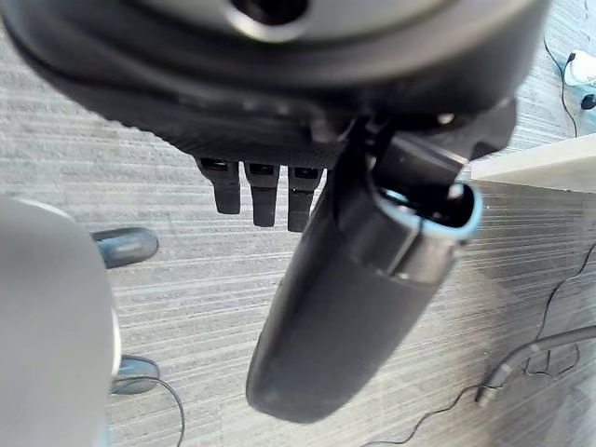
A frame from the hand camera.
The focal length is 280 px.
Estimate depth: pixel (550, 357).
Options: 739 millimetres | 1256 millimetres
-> 1256 millimetres
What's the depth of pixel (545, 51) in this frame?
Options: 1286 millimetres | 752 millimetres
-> 1286 millimetres
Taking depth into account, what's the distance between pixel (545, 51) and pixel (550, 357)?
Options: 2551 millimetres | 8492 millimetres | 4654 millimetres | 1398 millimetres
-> 1398 millimetres
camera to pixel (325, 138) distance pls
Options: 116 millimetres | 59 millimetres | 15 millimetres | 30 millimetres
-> 59 millimetres
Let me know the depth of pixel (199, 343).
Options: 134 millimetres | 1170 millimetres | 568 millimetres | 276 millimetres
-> 568 millimetres
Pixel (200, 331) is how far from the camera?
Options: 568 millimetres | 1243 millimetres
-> 568 millimetres
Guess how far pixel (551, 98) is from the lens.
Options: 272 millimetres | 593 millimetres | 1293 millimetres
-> 1293 millimetres
